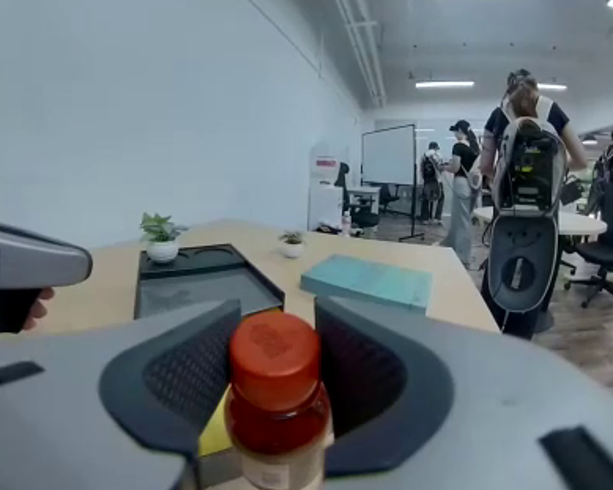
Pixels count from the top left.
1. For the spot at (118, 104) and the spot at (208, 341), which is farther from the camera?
the spot at (118, 104)
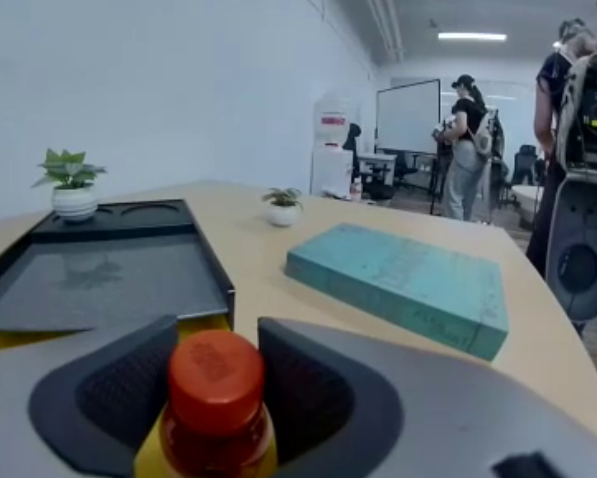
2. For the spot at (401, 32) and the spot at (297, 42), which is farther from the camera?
the spot at (401, 32)
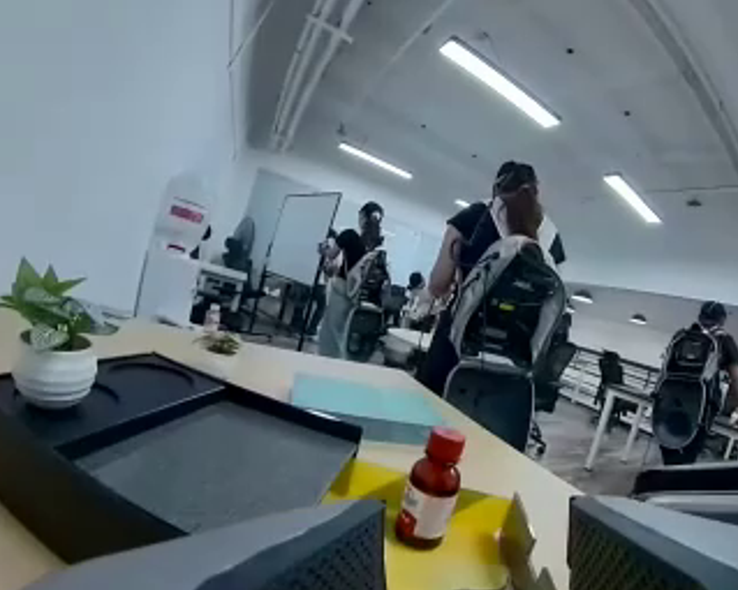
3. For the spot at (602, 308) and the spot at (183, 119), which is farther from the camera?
the spot at (602, 308)
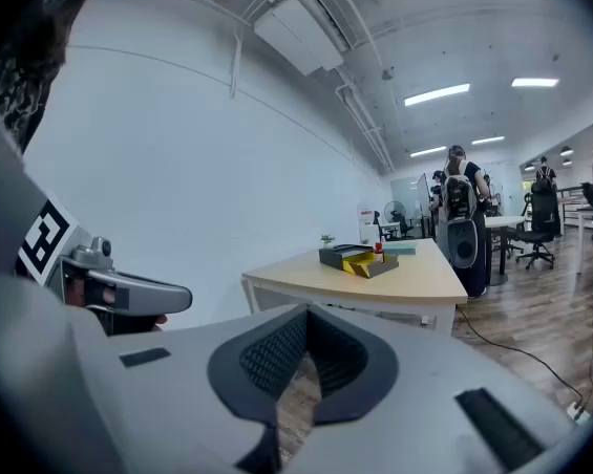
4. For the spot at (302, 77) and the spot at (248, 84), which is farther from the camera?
the spot at (302, 77)
